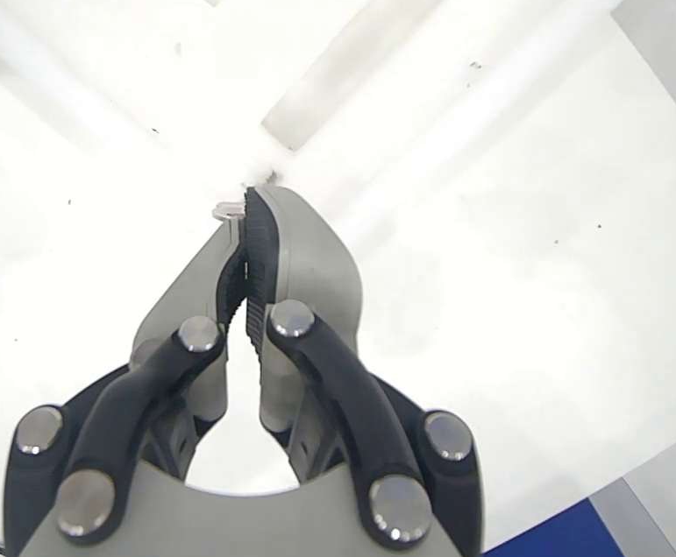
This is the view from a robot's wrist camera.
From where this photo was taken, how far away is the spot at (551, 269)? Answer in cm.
26.1
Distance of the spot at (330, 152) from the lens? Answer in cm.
18.9
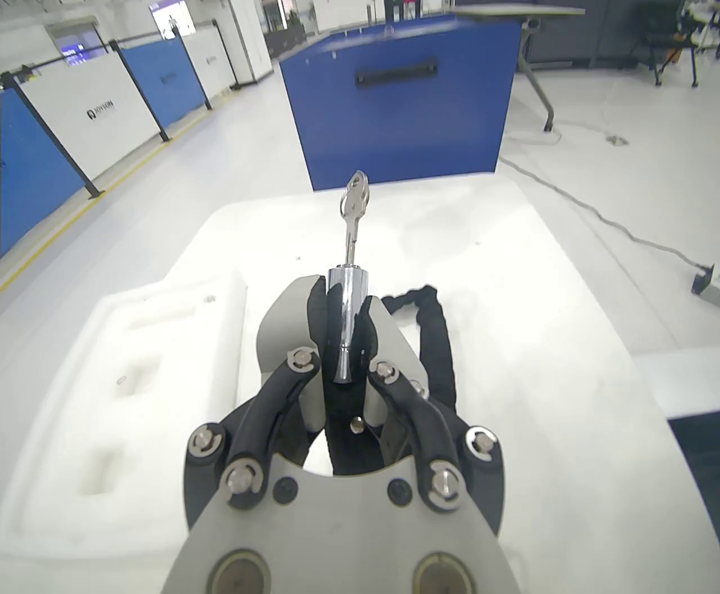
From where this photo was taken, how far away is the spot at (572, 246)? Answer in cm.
115.5
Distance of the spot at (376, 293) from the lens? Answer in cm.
34.4
